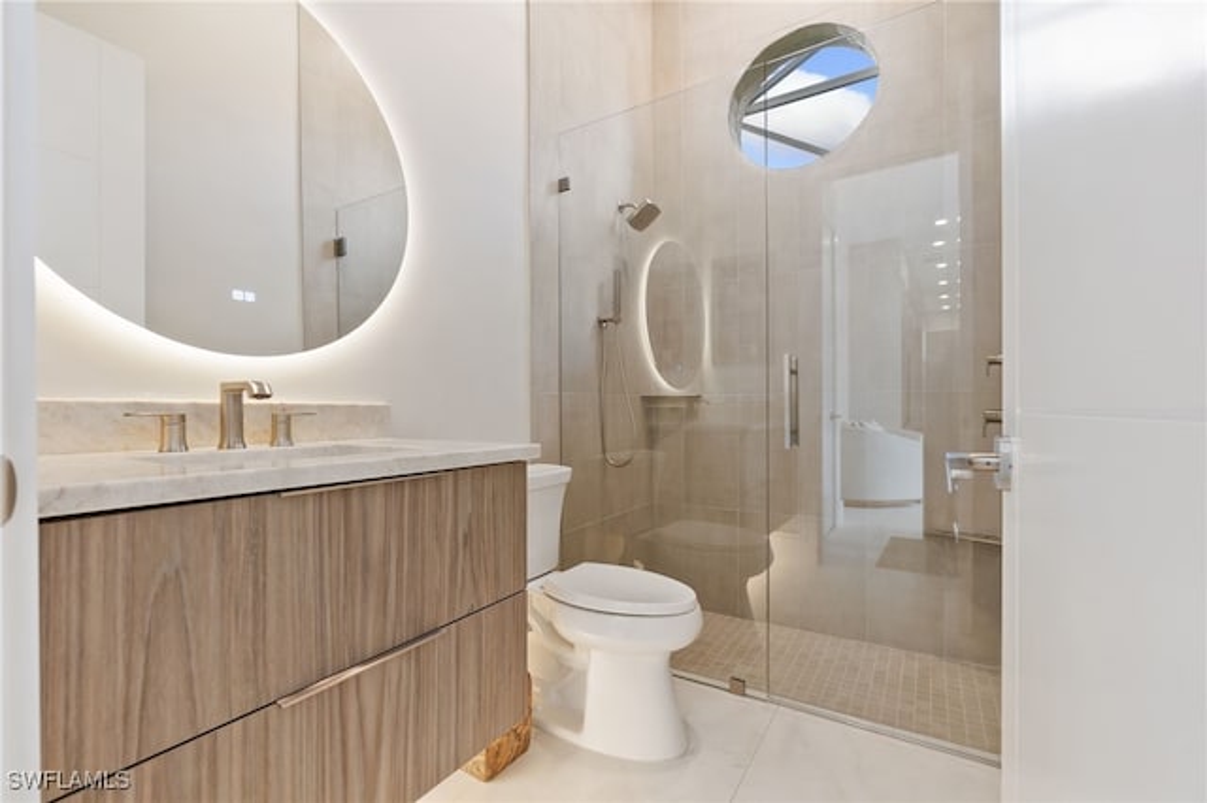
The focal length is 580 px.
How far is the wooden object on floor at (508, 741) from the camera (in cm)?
150.5
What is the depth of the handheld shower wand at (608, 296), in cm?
242.6
